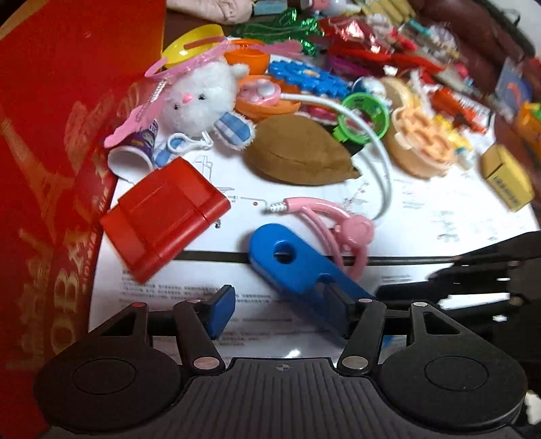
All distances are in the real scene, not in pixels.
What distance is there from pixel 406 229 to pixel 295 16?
0.38 metres

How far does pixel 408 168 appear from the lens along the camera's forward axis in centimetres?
28.8

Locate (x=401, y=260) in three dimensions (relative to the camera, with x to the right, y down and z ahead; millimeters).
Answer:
(127, 34, 240)

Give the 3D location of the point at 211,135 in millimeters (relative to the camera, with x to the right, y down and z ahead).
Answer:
(-73, -99, 252)

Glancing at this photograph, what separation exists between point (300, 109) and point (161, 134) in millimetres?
174

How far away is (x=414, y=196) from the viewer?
0.28 meters

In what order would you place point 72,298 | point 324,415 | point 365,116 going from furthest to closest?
point 365,116, point 72,298, point 324,415

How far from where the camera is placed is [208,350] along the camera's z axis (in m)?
0.07

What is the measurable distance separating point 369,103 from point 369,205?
0.430 feet

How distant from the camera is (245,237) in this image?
0.21 m

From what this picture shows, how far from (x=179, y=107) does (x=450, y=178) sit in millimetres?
379

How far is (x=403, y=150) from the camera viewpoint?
0.27m

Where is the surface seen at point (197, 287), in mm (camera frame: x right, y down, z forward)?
(-65, 48, 189)

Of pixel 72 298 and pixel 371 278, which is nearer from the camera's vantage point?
pixel 72 298

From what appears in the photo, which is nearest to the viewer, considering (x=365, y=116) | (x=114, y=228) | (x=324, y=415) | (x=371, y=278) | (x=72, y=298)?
(x=324, y=415)

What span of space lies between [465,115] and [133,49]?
0.52 m

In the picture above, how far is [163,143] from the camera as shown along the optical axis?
231 millimetres

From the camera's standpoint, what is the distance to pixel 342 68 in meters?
0.34

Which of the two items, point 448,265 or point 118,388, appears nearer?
point 118,388

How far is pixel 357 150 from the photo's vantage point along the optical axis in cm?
28.5

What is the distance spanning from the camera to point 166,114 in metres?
0.22

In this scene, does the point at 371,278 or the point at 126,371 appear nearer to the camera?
the point at 126,371

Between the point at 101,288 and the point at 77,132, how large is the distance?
0.13 m
